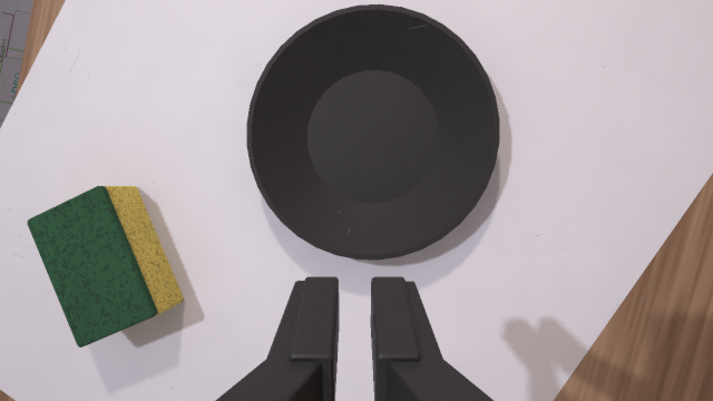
The separation between the fingertips and the plate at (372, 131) measures 17.9 cm.
In the left-right direction, the sponge is displaced from the claw by 15.0 cm left.
Weighing the surface at (478, 120) against the surface at (186, 355), the one closer to the hand is the surface at (478, 120).
Depth aside, aligning with the surface at (16, 335) needs a move of 24.3 cm left and 14.0 cm down.
Measured along the approach axis, the fingertips are short of the sponge by 14.2 cm.
